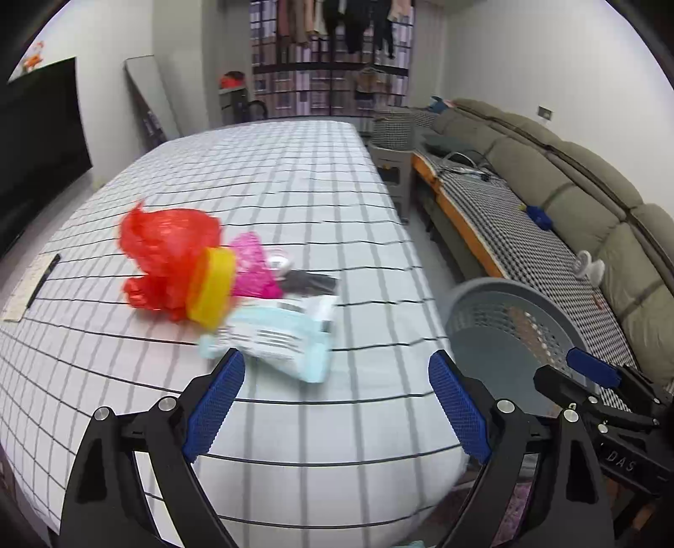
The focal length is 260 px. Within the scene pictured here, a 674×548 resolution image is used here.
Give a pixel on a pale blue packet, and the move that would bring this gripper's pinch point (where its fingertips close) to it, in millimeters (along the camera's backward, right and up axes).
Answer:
(282,337), offset (-43, -38, -4)

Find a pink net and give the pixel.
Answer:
(253,269)

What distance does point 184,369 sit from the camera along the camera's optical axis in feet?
0.598

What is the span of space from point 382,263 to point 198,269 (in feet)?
0.617

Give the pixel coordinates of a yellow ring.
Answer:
(212, 291)

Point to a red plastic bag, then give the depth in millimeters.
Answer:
(164, 257), 156 millimeters

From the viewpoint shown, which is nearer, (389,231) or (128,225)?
(128,225)

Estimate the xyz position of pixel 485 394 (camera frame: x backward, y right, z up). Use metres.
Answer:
(-0.075, 0.053, -0.040)

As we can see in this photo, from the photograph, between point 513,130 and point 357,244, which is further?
point 513,130

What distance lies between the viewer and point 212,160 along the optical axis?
0.544 m

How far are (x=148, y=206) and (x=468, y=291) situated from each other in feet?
1.839

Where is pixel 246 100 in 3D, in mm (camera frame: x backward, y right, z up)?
(-2626, -1190, 2375)

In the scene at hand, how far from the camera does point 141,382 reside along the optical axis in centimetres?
16.6

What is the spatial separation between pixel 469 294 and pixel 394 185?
4.721 feet

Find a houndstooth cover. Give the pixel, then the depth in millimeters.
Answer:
[526, 235], 878 millimeters

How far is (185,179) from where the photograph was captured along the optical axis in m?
0.469

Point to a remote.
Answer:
(44, 278)

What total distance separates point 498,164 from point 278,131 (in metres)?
1.490

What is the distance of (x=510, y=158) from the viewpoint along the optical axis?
4.215 feet

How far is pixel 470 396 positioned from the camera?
7.6 cm

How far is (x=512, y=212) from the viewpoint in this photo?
1.014 m

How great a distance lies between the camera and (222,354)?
17.6cm

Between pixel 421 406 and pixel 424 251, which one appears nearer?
pixel 421 406
